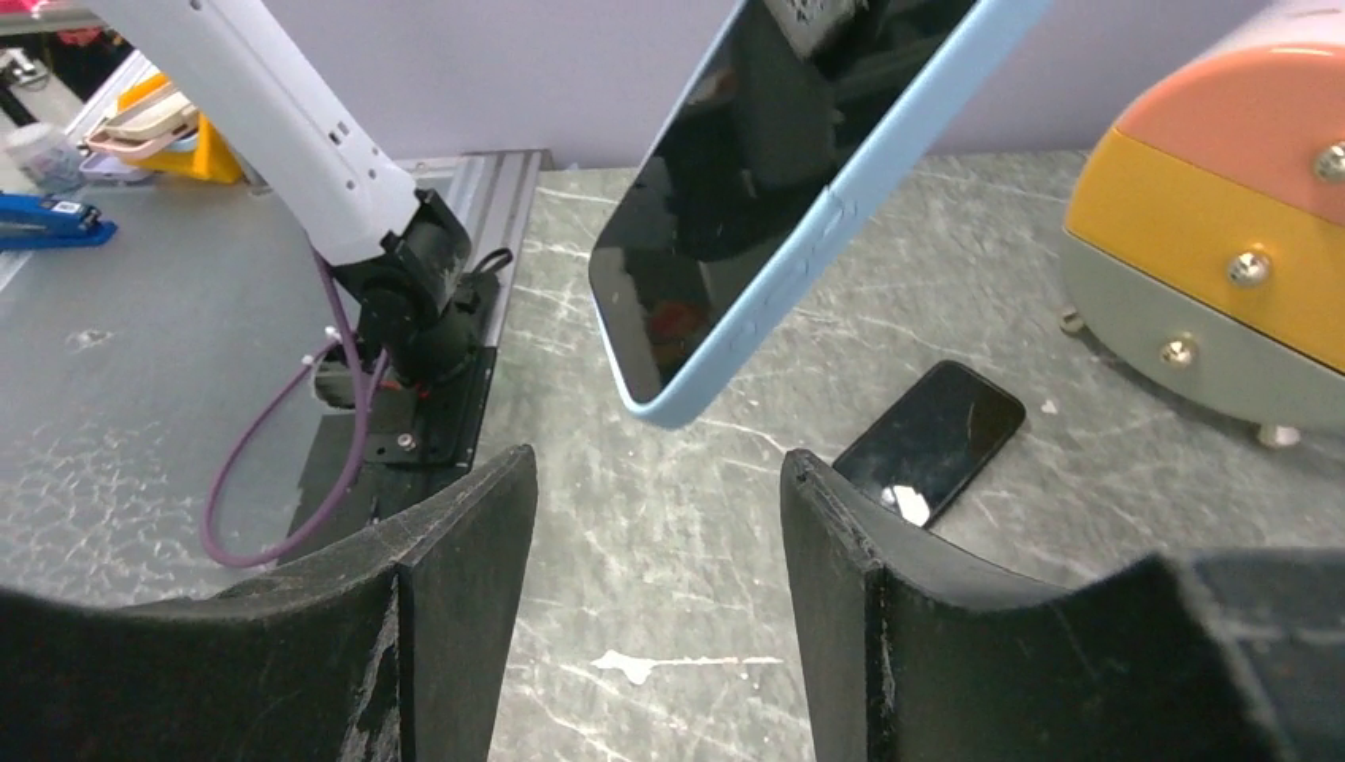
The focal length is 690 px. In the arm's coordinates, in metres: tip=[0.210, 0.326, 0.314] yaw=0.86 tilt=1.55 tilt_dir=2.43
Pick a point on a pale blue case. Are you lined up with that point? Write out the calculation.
Pale blue case: at (987, 35)
Where the gripper would land, going straight down: (698, 753)
Gap right in the image ≈ 0.059 m
Gap up in the image ≈ 0.036 m
Image right, in the arm's axes = (cos(yaw), sin(yaw)) = (cos(0.86), sin(0.86)) = (0.652, 0.758)
Image up, in the arm's axes = (-sin(yaw), cos(yaw)) = (-0.758, 0.652)
Move = gap right * image right + gap up * image up = 0.059 * (0.652, 0.758) + 0.036 * (-0.758, 0.652) = (0.011, 0.068) m
New position = tip + move = (0.210, 0.326) + (0.011, 0.068) = (0.221, 0.394) m
Length of the move = sqrt(0.011^2 + 0.068^2) = 0.069 m
Lined up (within 0.02 m)? 0.069 >= 0.02, so no
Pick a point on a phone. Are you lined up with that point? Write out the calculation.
Phone: at (912, 461)
Where the gripper would land, going straight down: (698, 753)
Gap right in the image ≈ 0.152 m
Gap up in the image ≈ 0.181 m
Image right, in the arm's axes = (cos(yaw), sin(yaw)) = (cos(0.86), sin(0.86)) = (0.652, 0.758)
Image up, in the arm's axes = (-sin(yaw), cos(yaw)) = (-0.758, 0.652)
Move = gap right * image right + gap up * image up = 0.152 * (0.652, 0.758) + 0.181 * (-0.758, 0.652) = (-0.038, 0.233) m
New position = tip + move = (0.210, 0.326) + (-0.038, 0.233) = (0.172, 0.559) m
Length of the move = sqrt((-0.038)^2 + 0.233^2) = 0.236 m
Lined up (within 0.02 m)? 0.236 >= 0.02, so no
